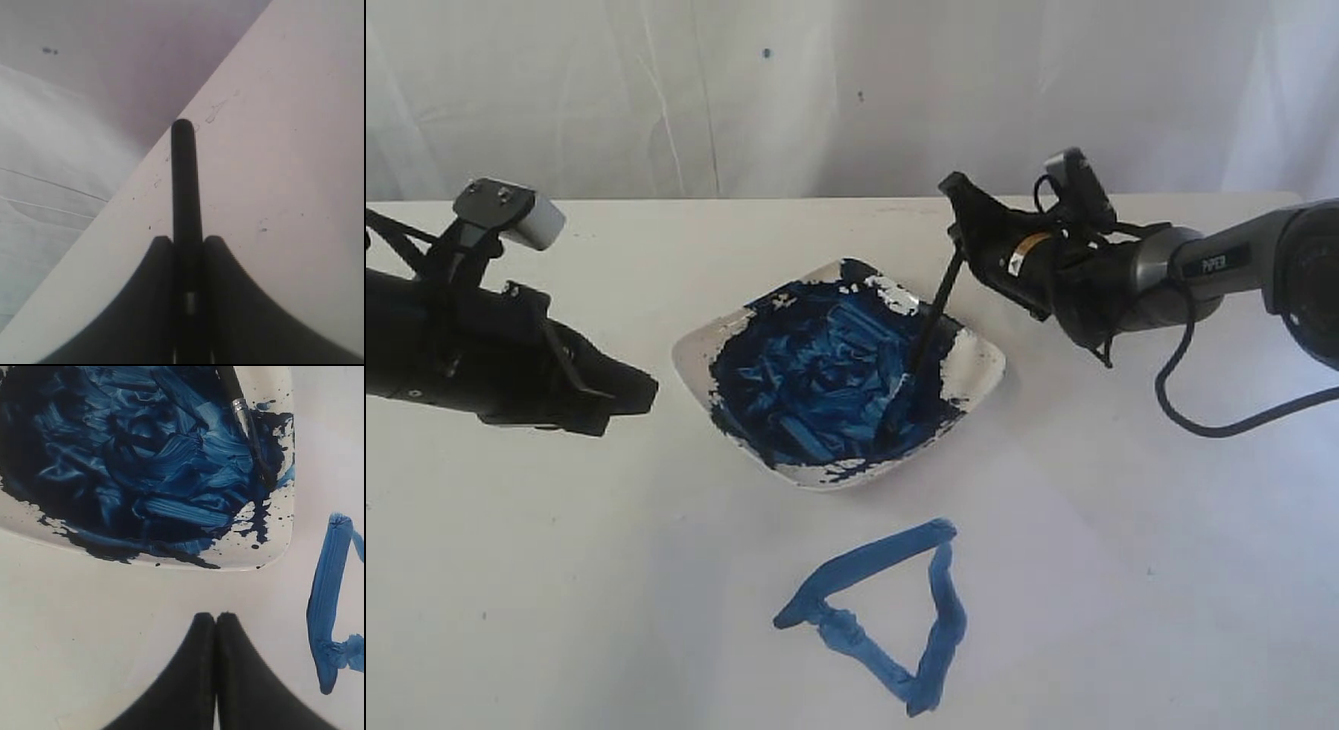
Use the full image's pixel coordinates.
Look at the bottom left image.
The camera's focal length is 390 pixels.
**Question:** Do we move right or left to line up with the blue triangle at 362,604? Use a full sentence.
**Answer:** The blue triangle at 362,604 lies to the gripper's right.

**Question:** Determine the axial distance between the fingertips and the blue triangle at 362,604. Use a full sentence.
**Answer:** Depth-wise, along the approach, the blue triangle at 362,604 lies in front of the fingers by 16.2 centimetres.

